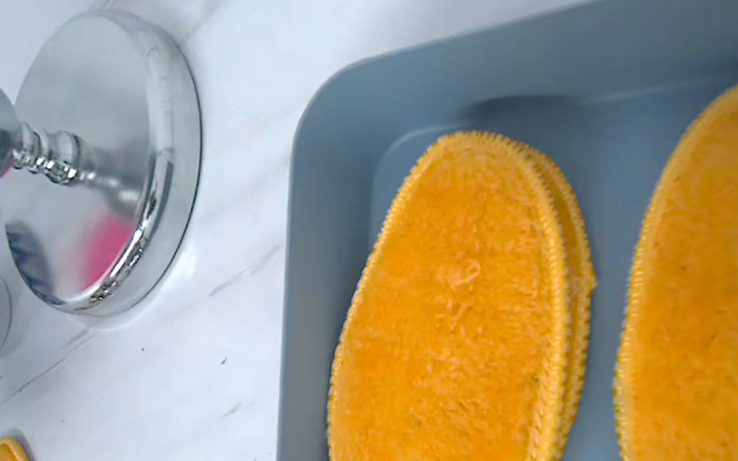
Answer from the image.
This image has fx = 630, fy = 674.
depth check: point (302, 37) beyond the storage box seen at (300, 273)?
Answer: yes
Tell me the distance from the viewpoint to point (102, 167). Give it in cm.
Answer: Roughly 31.2 cm from the viewpoint.
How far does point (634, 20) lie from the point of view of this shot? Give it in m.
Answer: About 0.177 m.
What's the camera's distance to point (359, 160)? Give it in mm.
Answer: Roughly 239 mm from the viewpoint.
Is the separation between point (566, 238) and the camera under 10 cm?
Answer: no
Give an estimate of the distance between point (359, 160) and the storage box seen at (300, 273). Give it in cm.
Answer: Around 4.7 cm, point to point.
